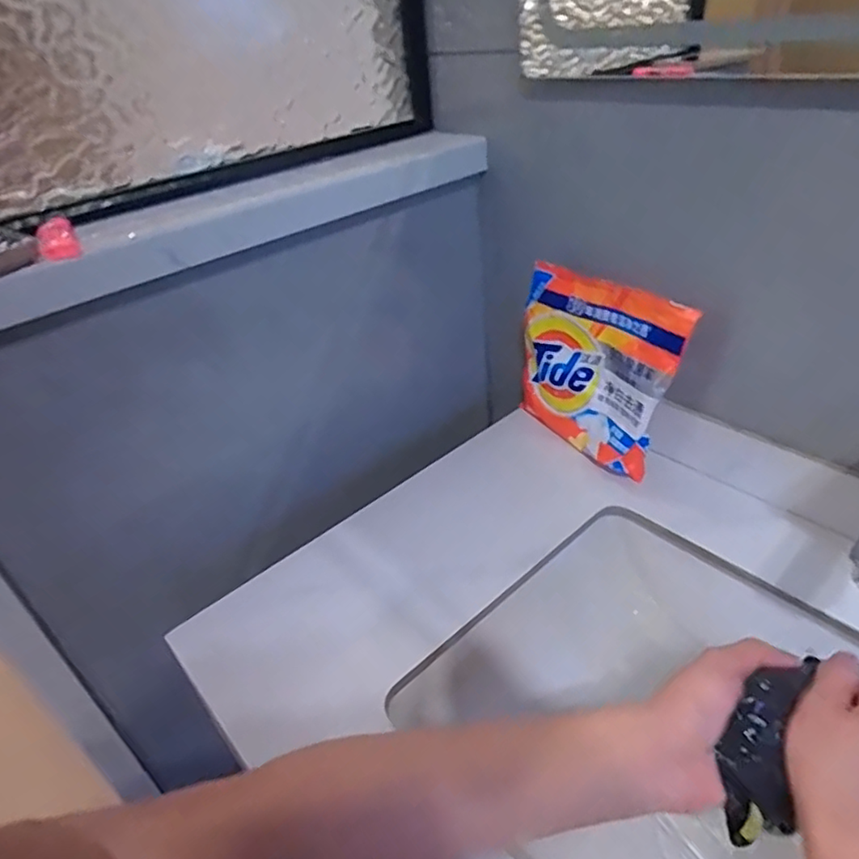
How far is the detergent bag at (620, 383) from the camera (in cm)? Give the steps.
Edge pixels: (643, 290), (584, 456)
Real size ≈ 18.2 cm
Size in pixels = √((643 − 584)² + (456 − 290)²) = 176 px
Focal length ≈ 610 px
Depth = focal length × real size ÷ size in pixels = 610 × 18.2 ÷ 176 = 63.1 cm
